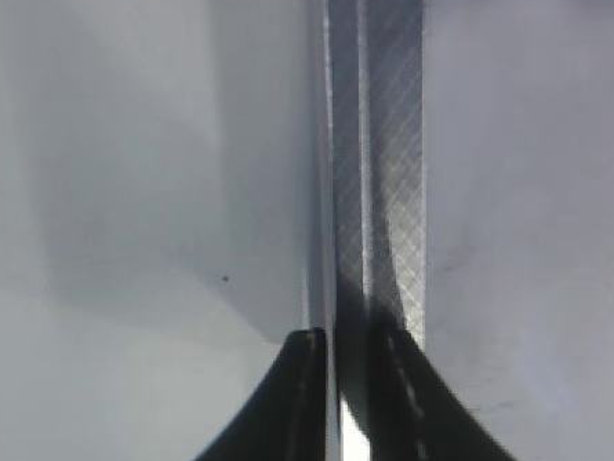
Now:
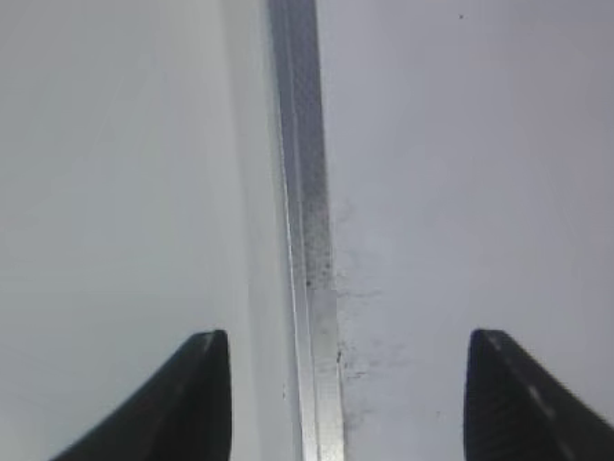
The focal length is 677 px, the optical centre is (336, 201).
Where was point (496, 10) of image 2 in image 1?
out of view
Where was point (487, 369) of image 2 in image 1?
on the gripper
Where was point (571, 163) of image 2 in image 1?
out of view
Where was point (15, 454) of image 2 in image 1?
out of view
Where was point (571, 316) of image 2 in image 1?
out of view
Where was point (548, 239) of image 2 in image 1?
out of view
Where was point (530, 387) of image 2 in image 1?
on the gripper
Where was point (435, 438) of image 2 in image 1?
out of view
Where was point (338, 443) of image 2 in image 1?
out of view
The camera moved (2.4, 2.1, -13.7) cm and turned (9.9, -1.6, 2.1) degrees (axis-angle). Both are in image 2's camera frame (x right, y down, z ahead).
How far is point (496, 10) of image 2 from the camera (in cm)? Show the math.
In image 1: out of view, so can't triangulate
Depth by eye ≈ 25.7 cm
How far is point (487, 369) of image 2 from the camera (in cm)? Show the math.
In image 1: it moves with the camera, so can't triangulate
Depth by eye ≈ 10.4 cm
